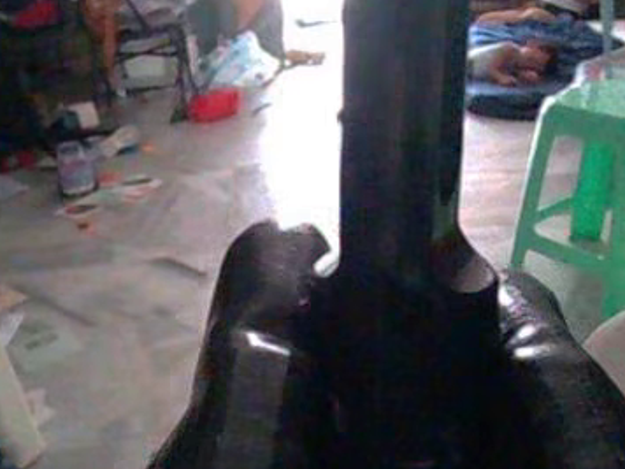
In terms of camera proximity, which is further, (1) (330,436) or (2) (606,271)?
(2) (606,271)

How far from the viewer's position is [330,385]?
8.0cm

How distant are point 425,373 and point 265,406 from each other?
0.060ft

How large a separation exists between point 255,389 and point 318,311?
0.57 inches

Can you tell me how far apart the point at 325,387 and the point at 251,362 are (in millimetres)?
11

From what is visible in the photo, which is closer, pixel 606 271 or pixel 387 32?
pixel 387 32

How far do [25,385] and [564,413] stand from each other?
1.50m

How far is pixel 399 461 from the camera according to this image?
0.255 ft

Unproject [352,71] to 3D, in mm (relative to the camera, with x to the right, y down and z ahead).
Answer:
(4, -16, 73)

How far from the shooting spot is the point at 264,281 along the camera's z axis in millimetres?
86

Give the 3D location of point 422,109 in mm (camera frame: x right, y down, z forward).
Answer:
(11, -12, 72)

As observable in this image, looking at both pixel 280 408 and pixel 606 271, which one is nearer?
pixel 280 408

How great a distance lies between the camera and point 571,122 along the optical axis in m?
1.40

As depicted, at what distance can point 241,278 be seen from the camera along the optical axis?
0.09m

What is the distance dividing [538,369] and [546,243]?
4.924 ft

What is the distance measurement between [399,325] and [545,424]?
1.7cm

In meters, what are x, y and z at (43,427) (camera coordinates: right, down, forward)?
(-0.487, 0.351, 1.302)

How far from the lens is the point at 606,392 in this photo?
7.1 centimetres

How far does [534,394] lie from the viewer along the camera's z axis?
0.237 ft

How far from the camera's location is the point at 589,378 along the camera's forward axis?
73mm

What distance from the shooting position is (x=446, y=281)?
0.242 feet
